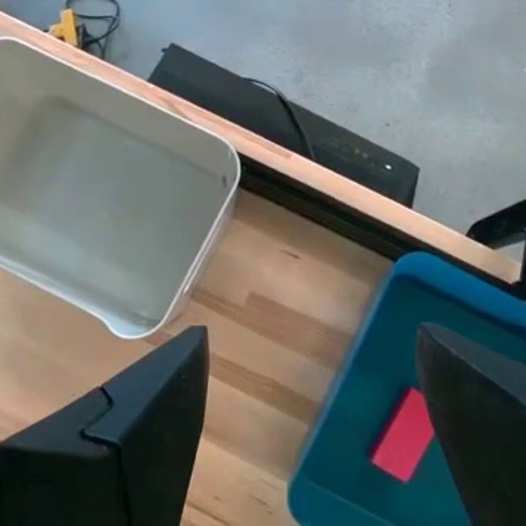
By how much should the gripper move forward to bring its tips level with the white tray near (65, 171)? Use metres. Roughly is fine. 0.28 m
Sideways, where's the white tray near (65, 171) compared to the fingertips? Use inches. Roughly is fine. 7 in to the left
